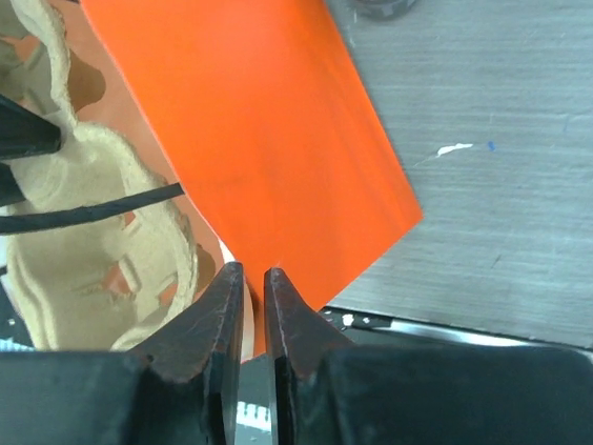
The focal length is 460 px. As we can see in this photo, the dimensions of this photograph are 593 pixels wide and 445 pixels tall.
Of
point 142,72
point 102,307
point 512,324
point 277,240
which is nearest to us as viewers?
point 142,72

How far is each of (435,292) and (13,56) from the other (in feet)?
1.170

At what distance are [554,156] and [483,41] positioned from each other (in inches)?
4.34

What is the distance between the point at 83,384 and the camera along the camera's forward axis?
0.103 feet

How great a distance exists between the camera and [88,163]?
186mm

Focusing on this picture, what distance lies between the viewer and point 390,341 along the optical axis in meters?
0.410

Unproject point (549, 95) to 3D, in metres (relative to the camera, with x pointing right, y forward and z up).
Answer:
(0.202, 0.378, 0.102)

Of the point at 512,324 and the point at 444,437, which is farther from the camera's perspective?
the point at 512,324

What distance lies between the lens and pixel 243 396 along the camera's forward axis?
0.448 metres

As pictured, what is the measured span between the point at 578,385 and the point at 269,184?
0.170 meters

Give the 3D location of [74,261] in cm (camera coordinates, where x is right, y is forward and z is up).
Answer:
(-10.9, 21.5, -1.9)

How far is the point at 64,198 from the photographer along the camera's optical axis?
7.62 inches

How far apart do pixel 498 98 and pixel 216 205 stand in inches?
12.28

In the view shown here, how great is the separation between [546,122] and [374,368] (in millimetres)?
407

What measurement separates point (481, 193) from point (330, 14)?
0.669ft

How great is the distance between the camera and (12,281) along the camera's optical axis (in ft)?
0.663

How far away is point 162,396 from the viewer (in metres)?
0.042

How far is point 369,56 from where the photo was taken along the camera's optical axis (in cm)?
40.7

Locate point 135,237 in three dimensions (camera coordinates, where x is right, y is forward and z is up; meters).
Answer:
(-0.079, 0.217, -0.007)

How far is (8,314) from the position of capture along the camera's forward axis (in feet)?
1.661

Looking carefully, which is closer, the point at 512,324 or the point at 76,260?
the point at 76,260

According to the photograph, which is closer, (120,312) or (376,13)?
(120,312)

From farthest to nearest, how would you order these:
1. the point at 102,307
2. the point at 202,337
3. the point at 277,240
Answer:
1. the point at 102,307
2. the point at 277,240
3. the point at 202,337
